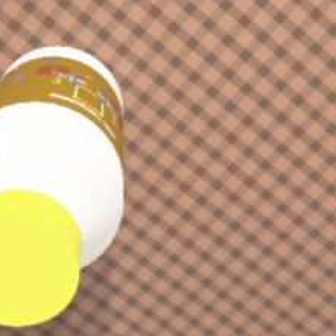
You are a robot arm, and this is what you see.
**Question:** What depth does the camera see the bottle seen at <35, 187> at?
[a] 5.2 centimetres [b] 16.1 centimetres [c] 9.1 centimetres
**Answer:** b

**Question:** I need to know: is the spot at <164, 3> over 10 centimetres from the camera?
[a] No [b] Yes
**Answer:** b

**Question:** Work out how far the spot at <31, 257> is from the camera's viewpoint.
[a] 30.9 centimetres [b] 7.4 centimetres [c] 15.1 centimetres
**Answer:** c

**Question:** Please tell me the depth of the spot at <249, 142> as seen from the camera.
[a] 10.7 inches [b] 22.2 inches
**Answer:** a

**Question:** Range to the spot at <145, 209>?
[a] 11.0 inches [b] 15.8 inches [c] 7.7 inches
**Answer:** a

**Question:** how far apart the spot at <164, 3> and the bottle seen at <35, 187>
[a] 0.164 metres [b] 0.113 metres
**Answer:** b

